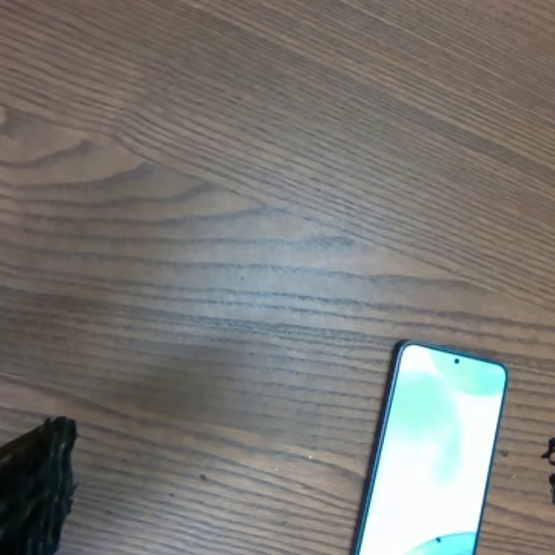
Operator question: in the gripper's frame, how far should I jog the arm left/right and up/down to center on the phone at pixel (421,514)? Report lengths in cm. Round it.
right: 6 / down: 18
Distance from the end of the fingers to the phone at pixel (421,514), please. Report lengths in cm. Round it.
22
